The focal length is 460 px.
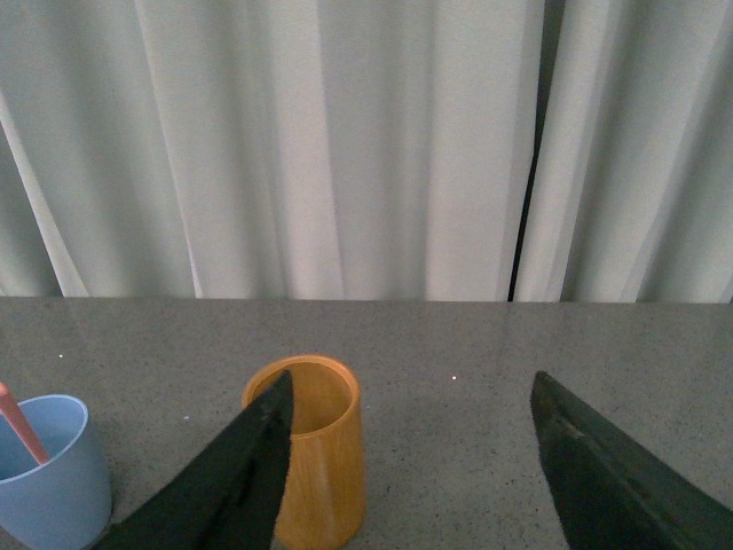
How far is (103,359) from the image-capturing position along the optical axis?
553 millimetres

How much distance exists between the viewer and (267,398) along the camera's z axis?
89mm

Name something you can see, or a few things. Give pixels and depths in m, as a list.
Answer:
- holder [315, 460]: 0.290 m
- blue cup [46, 487]: 0.297 m
- chopstick [21, 427]: 0.259 m

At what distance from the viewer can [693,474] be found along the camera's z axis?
0.397m

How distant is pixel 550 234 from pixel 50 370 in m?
0.643

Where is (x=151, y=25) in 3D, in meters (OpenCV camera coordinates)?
(-0.226, -0.268, 0.474)

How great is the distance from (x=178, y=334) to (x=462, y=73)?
470 mm

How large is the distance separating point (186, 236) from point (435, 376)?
1.248 feet

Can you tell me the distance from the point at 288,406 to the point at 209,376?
18.34 inches

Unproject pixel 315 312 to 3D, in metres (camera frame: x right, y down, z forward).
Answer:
(-0.073, 0.044, 0.638)

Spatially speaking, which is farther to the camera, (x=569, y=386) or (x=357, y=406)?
(x=569, y=386)

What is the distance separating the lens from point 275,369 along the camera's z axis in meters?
0.338

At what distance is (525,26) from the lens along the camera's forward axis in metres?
0.473

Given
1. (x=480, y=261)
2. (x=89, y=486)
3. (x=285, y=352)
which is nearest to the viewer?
(x=89, y=486)

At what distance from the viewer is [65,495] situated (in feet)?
1.024

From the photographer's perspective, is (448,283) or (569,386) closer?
(569,386)

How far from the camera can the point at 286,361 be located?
1.128ft

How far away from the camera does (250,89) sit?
54.0cm
